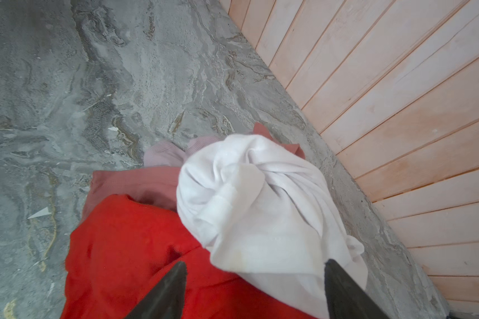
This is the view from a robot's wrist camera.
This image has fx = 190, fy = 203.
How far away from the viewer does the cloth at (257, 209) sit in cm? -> About 13.0 cm.
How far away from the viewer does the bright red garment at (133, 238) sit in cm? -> About 16.8 cm.
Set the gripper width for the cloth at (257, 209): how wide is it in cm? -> About 10.2 cm.
